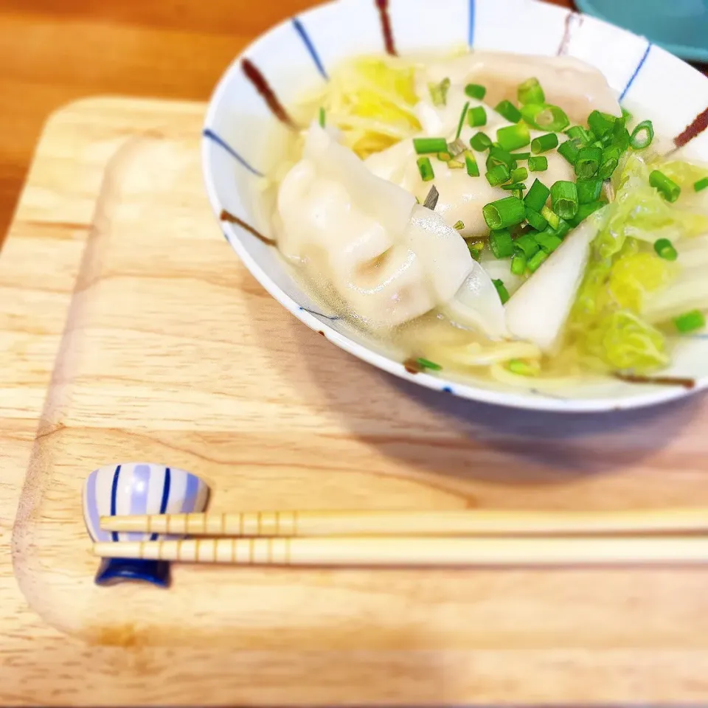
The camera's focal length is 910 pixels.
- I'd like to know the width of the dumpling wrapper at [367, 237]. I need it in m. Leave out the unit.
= 0.042
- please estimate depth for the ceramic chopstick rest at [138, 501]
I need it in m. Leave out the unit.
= 0.272
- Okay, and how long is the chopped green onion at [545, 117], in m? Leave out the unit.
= 0.018
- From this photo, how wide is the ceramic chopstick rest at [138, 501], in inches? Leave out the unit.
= 1.6
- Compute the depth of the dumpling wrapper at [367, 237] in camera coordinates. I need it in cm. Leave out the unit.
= 29.9
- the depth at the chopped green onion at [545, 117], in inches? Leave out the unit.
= 13.0
